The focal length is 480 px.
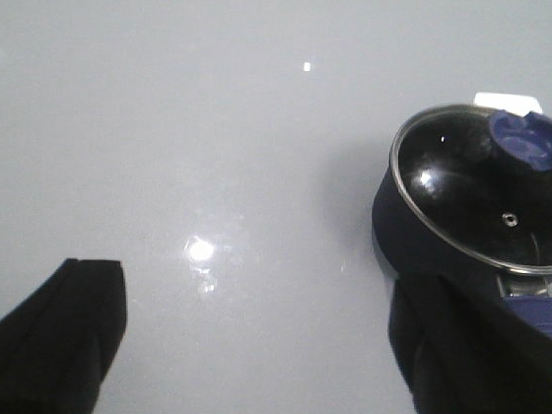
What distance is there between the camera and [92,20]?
60.7 centimetres

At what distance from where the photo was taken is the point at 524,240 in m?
0.350

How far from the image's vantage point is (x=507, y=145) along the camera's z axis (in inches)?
13.67

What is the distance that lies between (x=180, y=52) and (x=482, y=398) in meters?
0.573

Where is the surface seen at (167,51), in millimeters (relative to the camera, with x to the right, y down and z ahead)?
(-133, -190, 583)

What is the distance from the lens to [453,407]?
0.079 m

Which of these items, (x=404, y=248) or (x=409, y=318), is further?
(x=404, y=248)

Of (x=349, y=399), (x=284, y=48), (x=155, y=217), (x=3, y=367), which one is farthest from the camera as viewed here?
(x=284, y=48)

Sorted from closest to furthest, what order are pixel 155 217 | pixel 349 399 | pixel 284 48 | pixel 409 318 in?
pixel 409 318, pixel 349 399, pixel 155 217, pixel 284 48

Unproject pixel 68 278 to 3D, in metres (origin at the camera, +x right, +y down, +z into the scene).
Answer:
(-0.040, 0.014, 0.093)

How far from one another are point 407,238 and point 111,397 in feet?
0.820

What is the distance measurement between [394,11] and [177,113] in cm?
36.8

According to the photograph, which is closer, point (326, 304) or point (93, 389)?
point (93, 389)

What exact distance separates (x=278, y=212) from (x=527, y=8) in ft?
1.808

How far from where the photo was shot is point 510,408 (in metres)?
0.074

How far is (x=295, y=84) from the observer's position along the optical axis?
0.572 meters

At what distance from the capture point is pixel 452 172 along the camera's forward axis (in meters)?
0.386

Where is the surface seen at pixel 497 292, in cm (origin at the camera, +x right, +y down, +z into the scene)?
(16.1, 6.2, 36.3)

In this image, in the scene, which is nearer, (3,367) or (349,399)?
(3,367)

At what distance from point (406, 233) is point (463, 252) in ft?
0.160

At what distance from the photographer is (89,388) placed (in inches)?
3.30

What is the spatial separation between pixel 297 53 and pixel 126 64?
210mm

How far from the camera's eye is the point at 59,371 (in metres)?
0.072
